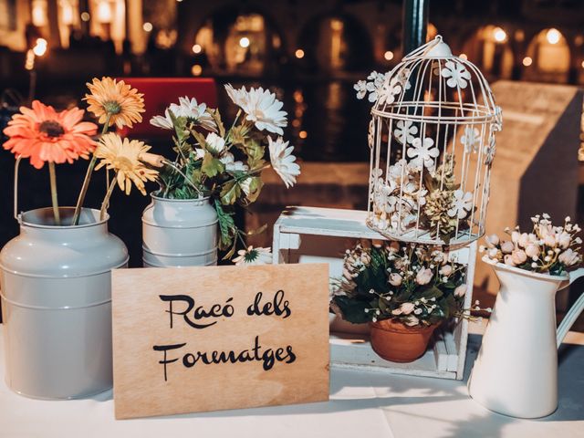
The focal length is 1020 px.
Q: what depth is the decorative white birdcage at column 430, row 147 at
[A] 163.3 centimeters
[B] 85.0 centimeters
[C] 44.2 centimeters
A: [A] 163.3 centimeters
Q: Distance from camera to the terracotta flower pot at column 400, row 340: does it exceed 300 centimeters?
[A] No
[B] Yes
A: [A] No
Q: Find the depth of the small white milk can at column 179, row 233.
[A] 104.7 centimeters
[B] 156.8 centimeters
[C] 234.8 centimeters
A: [B] 156.8 centimeters
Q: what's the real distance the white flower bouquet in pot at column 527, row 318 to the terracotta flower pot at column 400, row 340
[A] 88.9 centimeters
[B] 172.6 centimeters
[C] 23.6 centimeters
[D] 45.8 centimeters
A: [C] 23.6 centimeters
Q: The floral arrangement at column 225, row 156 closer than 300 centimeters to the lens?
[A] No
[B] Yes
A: [B] Yes
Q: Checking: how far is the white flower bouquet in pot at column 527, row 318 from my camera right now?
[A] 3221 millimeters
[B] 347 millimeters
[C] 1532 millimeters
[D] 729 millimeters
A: [C] 1532 millimeters
